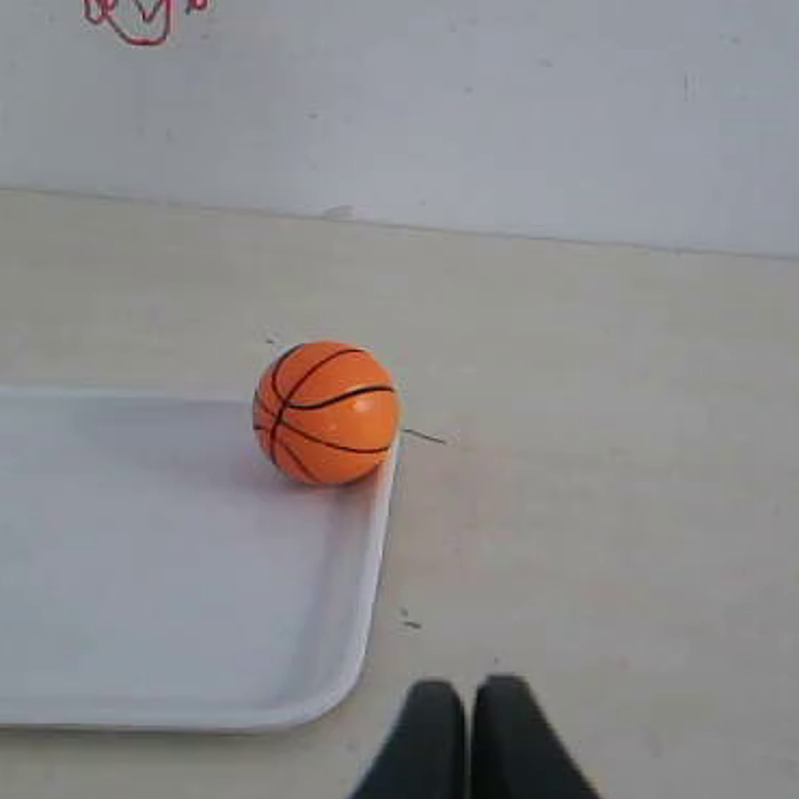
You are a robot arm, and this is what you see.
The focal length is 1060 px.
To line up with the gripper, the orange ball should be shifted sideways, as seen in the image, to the right.
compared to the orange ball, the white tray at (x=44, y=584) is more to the left in this shot.
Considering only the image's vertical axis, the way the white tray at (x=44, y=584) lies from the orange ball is down.
